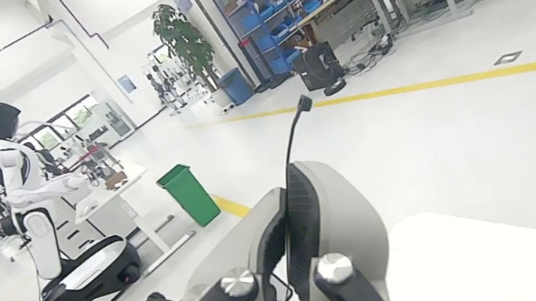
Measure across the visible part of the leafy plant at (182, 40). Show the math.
Actual size ≈ 124.9 cm
Edge pixels: (155, 11), (214, 73)
Size in the image = √((214 - 155)² + (73 - 11)²) = 86 px
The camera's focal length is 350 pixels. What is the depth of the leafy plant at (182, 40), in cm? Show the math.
Distance from the camera = focal length × actual size / size in the image = 350 × 124.9 / 86 = 508.3 cm
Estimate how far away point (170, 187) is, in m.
2.558
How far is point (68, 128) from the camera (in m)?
6.103
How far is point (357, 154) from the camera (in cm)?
230.9
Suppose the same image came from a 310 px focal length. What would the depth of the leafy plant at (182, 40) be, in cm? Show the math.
Distance from the camera = focal length × actual size / size in the image = 310 × 124.9 / 86 = 450.2 cm
